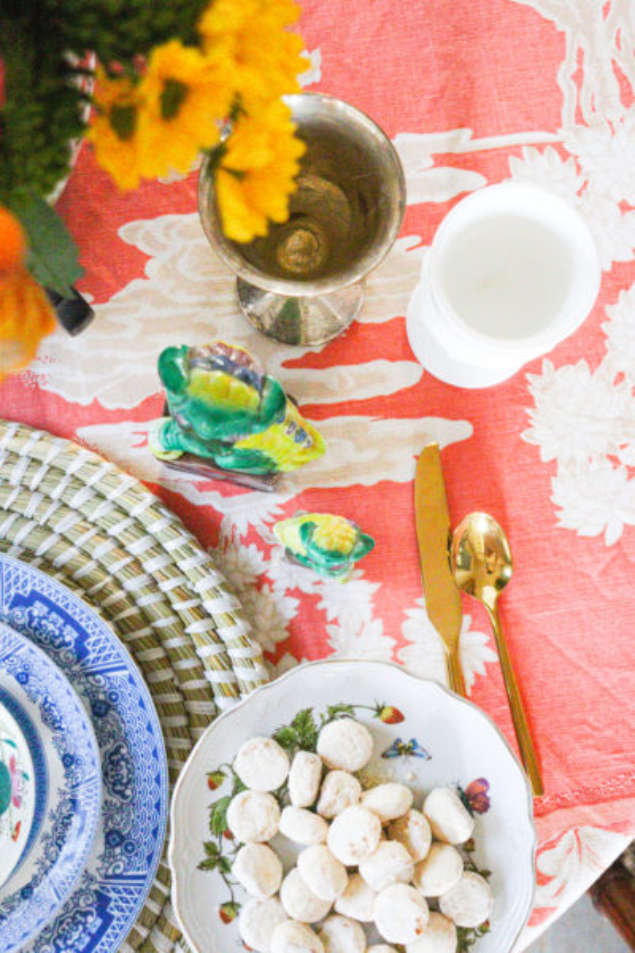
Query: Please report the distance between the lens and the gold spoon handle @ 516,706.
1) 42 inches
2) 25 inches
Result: 2
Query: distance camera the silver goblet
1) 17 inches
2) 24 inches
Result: 2
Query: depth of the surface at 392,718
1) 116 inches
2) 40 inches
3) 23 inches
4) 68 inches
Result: 3
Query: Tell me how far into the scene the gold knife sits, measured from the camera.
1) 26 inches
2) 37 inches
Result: 1
